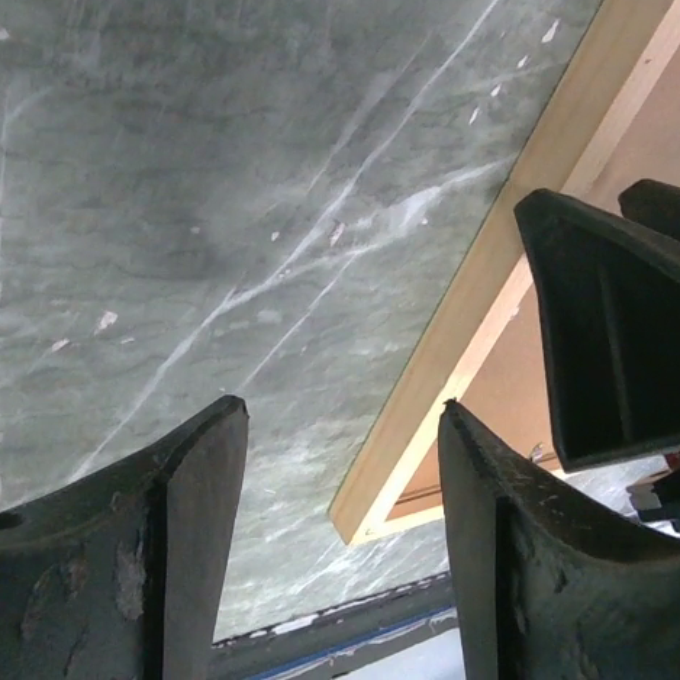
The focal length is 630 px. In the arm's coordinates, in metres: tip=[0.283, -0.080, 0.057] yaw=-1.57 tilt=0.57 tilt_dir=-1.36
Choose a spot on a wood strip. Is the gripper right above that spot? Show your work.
Wood strip: pixel (647, 12)
Going straight down, the gripper lands at: (251, 288)
Gap right in the picture: about 0.116 m
Gap up in the picture: about 0.063 m
Picture right, in the arm's axes = (cos(yaw), sin(yaw)) = (cos(-1.57), sin(-1.57)) = (0.001, -1.000)
Picture up, in the arm's axes = (-sin(yaw), cos(yaw)) = (1.000, 0.001)
Move = gap right * picture right + gap up * picture up = 0.116 * (0.001, -1.000) + 0.063 * (1.000, 0.001) = (0.063, -0.116) m
Target = tip + move = (0.283, -0.080) + (0.063, -0.116) = (0.346, -0.196) m
Distance to move = sqrt(0.063^2 + (-0.116)^2) = 0.132 m
Lined up (within 0.02 m)? 0.132 >= 0.02, so no
